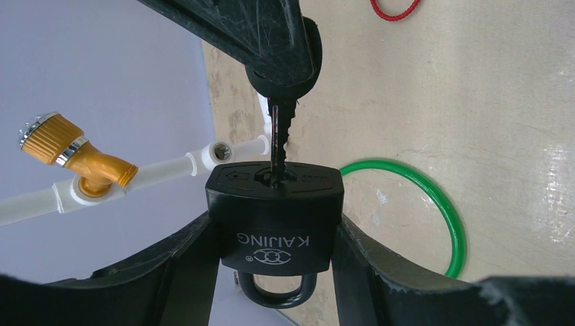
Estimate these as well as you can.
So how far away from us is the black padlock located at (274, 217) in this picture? ~11.2cm
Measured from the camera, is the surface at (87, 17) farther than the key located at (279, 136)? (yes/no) yes
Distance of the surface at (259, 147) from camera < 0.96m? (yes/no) yes
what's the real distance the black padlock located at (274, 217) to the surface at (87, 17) ~65.0cm
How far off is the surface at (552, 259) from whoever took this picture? ~26.3cm
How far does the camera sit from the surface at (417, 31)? ~30.8cm
